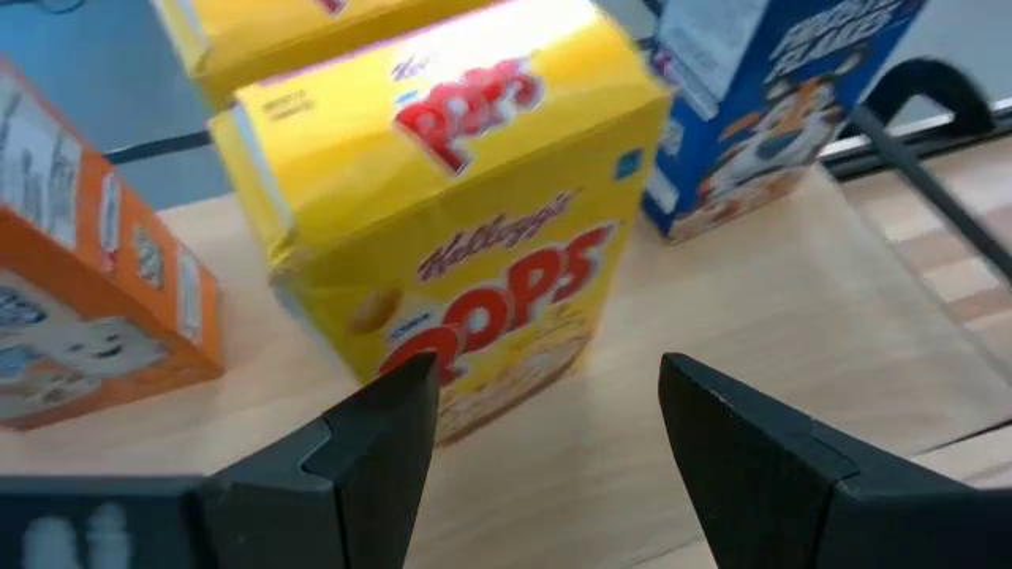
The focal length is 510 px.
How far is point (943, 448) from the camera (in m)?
0.18
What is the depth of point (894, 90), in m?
0.49
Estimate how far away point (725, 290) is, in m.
0.21
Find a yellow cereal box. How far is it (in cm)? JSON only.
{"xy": [437, 160], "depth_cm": 7.7}
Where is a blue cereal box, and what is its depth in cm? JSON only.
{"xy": [770, 62], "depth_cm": 15.0}
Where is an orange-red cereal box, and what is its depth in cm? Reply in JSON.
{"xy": [111, 334], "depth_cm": 15.1}
